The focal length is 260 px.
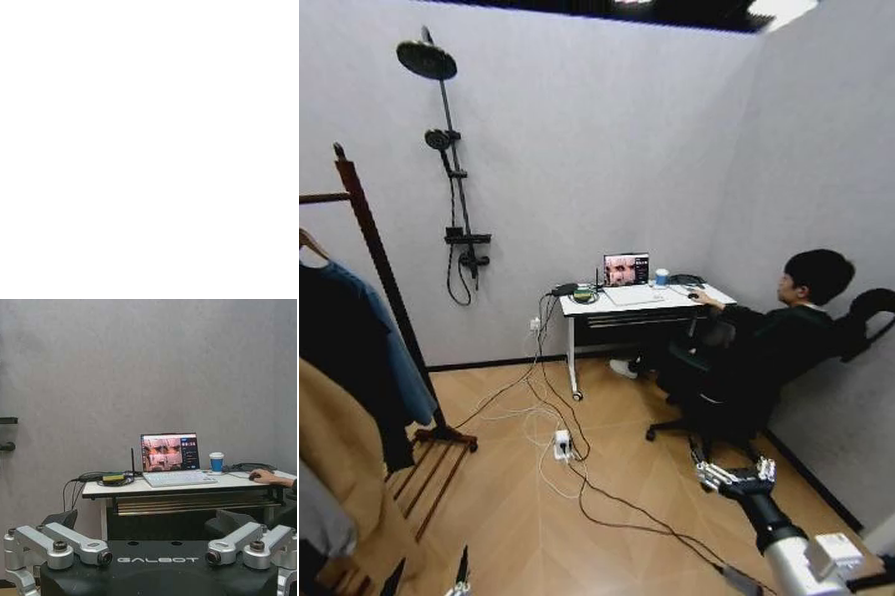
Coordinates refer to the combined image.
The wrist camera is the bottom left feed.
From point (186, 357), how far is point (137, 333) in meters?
0.35

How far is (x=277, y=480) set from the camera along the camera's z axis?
1293 millimetres

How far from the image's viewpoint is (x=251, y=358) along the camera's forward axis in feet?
5.71

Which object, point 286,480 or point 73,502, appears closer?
point 286,480

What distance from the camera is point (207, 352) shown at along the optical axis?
5.545ft

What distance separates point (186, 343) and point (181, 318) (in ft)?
0.53

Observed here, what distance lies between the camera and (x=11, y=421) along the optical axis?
4.804ft

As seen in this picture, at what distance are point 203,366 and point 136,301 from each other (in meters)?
0.59

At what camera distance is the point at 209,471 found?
1.58 m

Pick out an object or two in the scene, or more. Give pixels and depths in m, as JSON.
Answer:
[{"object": "white desk", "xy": [198, 488], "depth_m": 1.270}, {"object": "paper cup", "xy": [217, 462], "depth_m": 1.564}, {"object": "open laptop", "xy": [171, 454], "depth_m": 1.524}]

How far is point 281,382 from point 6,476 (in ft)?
6.05

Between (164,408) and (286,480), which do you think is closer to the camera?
(286,480)

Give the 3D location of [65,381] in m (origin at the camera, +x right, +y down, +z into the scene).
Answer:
(-0.512, -0.408, 1.562)

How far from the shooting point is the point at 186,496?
145.7cm

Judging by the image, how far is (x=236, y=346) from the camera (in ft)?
5.63

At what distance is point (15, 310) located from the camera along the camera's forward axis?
4.811ft

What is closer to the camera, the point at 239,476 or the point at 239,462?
the point at 239,476

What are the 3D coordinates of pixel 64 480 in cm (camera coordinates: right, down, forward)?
(-52.6, 20.1, 161.9)
